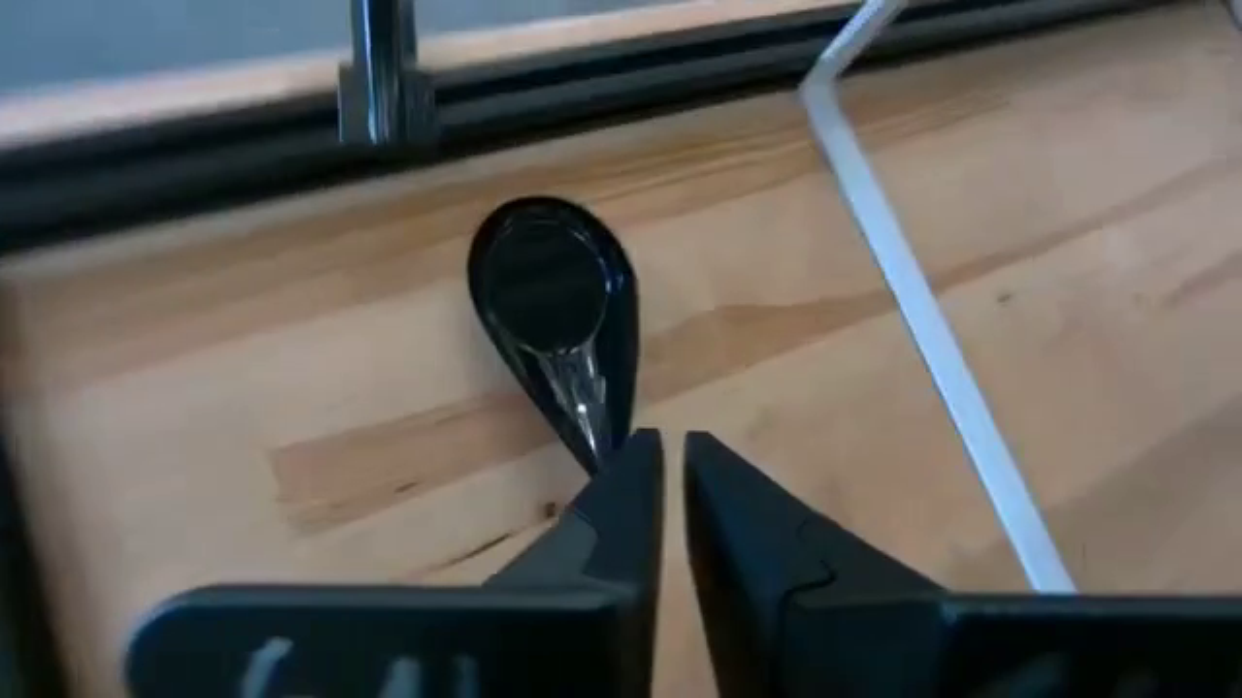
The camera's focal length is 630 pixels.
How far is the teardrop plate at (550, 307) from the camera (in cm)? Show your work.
Physical size: about 7.8 cm
Edge pixels: (498, 207), (632, 407)
Size in pixels = sqrt((632 - 498)^2 + (407 - 207)^2) = 241 px
Distance from the camera = focal length * physical size / size in pixels = 630 * 7.8 / 241 = 20.4 cm
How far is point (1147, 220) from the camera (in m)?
0.30
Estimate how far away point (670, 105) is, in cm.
23.6
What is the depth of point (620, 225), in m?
0.23
